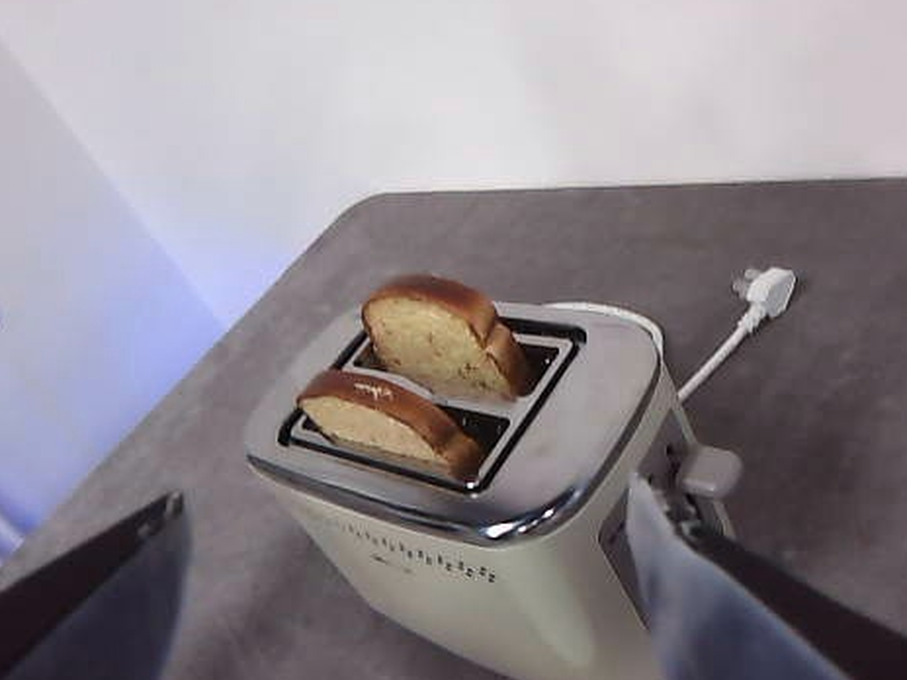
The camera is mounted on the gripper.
- Give the depth of the bread seen at (368,415) relative to the camera. Round it. Tell me briefly.
- Roughly 18 in.
